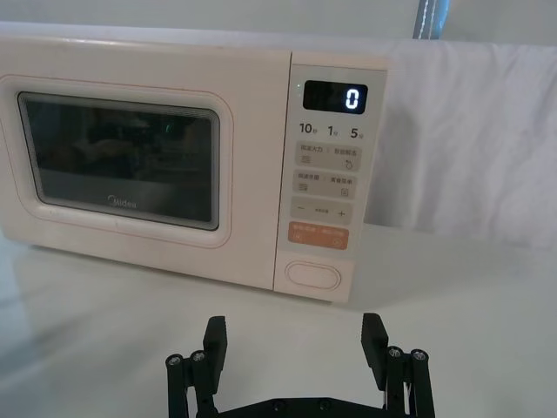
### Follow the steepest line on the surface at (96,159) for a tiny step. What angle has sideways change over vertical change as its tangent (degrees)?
1

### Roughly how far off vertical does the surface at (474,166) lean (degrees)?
2

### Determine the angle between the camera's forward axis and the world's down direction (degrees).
66

